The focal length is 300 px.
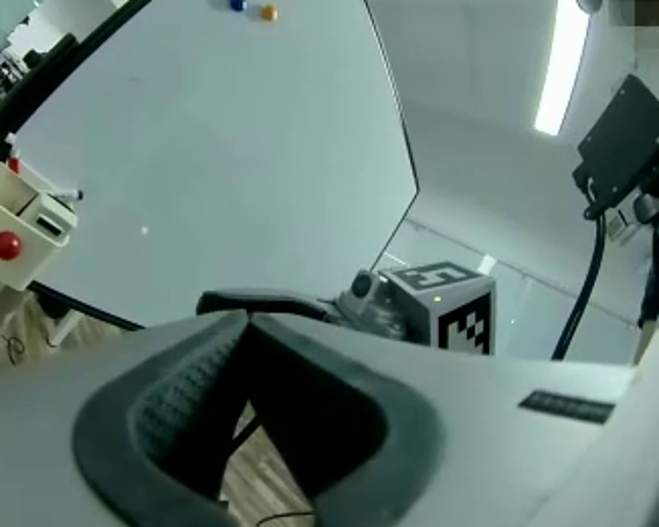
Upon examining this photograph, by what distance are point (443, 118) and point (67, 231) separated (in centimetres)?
388.1

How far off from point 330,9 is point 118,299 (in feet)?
2.330

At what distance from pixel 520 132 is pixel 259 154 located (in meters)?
3.529

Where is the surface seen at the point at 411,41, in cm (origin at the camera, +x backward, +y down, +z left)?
(-253.0, -208.8, -94.0)

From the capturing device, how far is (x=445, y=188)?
345.4 cm

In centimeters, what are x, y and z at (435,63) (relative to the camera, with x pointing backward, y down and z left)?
(-267.5, -190.4, -118.9)

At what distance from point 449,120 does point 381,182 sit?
3001 mm

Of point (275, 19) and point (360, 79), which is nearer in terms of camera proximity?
point (275, 19)

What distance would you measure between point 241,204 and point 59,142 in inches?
13.69

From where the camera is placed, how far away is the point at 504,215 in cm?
325.1

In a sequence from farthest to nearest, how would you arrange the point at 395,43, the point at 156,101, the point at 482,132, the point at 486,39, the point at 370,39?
the point at 482,132 > the point at 395,43 > the point at 486,39 > the point at 370,39 > the point at 156,101

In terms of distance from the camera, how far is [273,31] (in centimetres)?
42.2

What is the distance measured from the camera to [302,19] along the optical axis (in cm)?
45.4

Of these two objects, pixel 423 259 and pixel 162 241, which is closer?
pixel 162 241

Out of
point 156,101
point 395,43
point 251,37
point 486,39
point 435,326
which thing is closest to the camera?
point 435,326

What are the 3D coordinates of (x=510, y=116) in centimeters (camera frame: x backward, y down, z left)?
(-284.8, -136.1, -195.5)

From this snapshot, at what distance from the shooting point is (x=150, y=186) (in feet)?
1.319

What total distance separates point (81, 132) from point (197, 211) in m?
0.240

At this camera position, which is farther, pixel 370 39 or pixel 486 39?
pixel 486 39

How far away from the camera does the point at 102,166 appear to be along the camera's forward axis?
329mm

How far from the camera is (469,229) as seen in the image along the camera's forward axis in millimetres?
3385

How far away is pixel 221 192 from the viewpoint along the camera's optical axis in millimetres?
517

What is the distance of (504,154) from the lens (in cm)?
318.0
